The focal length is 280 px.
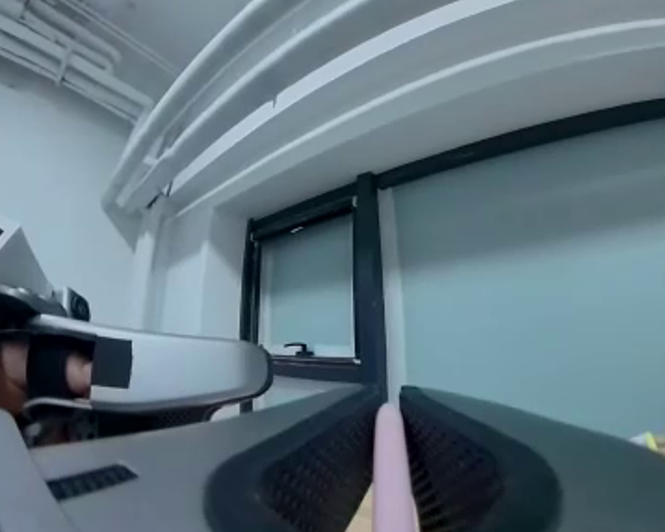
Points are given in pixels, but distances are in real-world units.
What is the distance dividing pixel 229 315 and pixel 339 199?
35.01 inches

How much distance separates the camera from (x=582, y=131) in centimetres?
69.5

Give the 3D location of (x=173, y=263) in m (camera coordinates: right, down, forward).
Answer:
(-1.087, -0.012, 1.877)

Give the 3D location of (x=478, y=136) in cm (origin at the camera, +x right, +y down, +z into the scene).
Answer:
(54.1, -50.1, 91.0)

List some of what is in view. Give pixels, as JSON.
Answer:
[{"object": "straw", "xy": [385, 516]}]

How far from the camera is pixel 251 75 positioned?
37.33 inches

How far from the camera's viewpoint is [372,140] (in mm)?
999

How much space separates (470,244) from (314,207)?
0.810 m

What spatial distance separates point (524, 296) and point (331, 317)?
83.0 centimetres

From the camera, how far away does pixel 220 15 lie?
1.625 meters

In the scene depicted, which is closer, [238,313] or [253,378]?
[253,378]

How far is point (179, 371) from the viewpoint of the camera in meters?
0.101

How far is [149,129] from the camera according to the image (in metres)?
1.201

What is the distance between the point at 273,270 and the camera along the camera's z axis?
1652 mm

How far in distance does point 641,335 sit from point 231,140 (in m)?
1.892

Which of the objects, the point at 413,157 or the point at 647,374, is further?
the point at 413,157

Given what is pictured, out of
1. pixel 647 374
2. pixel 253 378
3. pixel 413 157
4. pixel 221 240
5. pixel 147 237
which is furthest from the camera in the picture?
pixel 147 237

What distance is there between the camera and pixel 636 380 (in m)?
0.502
